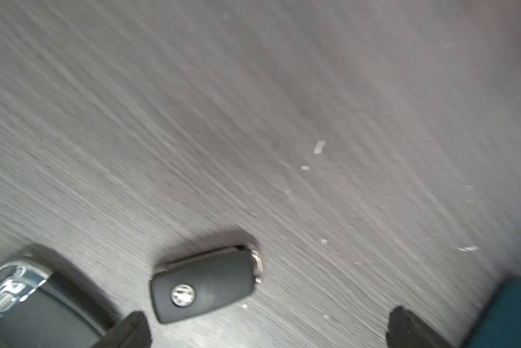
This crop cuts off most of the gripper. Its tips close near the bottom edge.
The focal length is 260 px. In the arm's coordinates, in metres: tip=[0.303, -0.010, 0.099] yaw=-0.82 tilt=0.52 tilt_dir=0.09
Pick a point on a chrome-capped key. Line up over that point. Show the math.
Chrome-capped key: at (23, 305)
Going straight down, the gripper lands at: (227, 261)
Offset right in the image ≈ -0.106 m
Offset up in the image ≈ -0.011 m
Image right, in the arm's axes = (cos(yaw), sin(yaw)) = (cos(-0.82), sin(-0.82)) = (0.682, -0.731)
Image up, in the arm's axes = (-sin(yaw), cos(yaw)) = (0.731, 0.682)
Move = offset right × image right + offset up × image up = -0.106 × (0.682, -0.731) + (-0.011) × (0.731, 0.682) = (-0.080, 0.070) m
Target = tip + move = (0.303, -0.010) + (-0.080, 0.070) = (0.223, 0.060) m
Length of the move = √((-0.080)² + 0.070²) = 0.106 m
Lined up before moving (within 0.02 m)? 0.106 ≥ 0.02, so no
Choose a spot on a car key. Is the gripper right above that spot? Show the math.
Car key: at (205, 284)
Going straight down, the gripper lands at: (227, 261)
Offset right in the image ≈ -0.014 m
Offset up in the image ≈ -0.012 m
Image right, in the arm's axes = (cos(yaw), sin(yaw)) = (cos(-0.82), sin(-0.82)) = (0.682, -0.731)
Image up, in the arm's axes = (-sin(yaw), cos(yaw)) = (0.731, 0.682)
Move = offset right × image right + offset up × image up = -0.014 × (0.682, -0.731) + (-0.012) × (0.731, 0.682) = (-0.018, 0.002) m
Target = tip + move = (0.303, -0.010) + (-0.018, 0.002) = (0.285, -0.008) m
Length of the move = √((-0.018)² + 0.002²) = 0.018 m
Lined up (within 0.02 m)? 0.018 < 0.02, so yes
